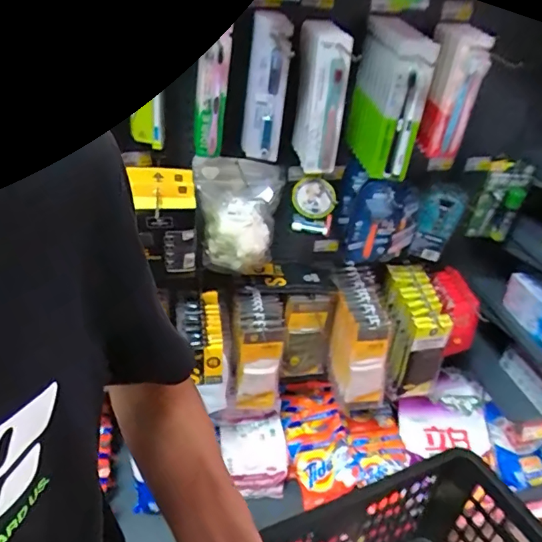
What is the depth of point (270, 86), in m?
0.86
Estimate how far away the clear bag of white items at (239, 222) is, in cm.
98.1
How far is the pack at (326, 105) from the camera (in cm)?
89.5
